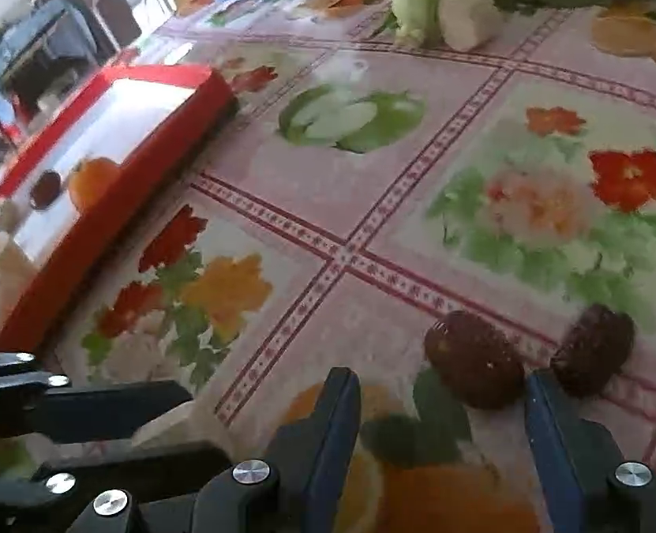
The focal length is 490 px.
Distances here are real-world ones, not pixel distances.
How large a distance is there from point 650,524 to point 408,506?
0.07m

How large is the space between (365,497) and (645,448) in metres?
0.08

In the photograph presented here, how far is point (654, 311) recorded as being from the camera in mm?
115

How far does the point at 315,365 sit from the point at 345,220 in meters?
0.06

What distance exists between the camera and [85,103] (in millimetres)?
371

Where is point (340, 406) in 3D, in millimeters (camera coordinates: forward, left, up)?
(106, -2, -31)

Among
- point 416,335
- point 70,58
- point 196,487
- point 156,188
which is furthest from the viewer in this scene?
point 70,58

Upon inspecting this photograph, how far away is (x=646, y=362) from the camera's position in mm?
109

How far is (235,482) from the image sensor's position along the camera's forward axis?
8.0 centimetres

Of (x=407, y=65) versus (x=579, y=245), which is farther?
(x=407, y=65)

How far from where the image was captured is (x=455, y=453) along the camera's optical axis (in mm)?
120

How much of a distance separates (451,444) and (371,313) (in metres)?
0.05

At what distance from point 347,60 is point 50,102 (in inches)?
168.14

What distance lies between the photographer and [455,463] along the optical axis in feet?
0.39

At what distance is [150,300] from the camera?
0.679 ft

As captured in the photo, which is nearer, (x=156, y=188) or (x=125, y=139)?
(x=156, y=188)

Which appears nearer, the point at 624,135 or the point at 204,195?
the point at 624,135

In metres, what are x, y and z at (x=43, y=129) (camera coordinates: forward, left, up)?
(0.354, 0.251, 0.111)

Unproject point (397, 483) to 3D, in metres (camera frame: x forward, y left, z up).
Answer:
(0.121, -0.017, -0.059)

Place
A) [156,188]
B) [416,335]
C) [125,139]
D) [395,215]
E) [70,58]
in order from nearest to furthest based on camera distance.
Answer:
[416,335] < [395,215] < [156,188] < [125,139] < [70,58]

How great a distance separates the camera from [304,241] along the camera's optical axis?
187 millimetres

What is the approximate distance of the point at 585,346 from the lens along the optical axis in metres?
0.11

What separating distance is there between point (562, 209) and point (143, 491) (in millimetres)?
154
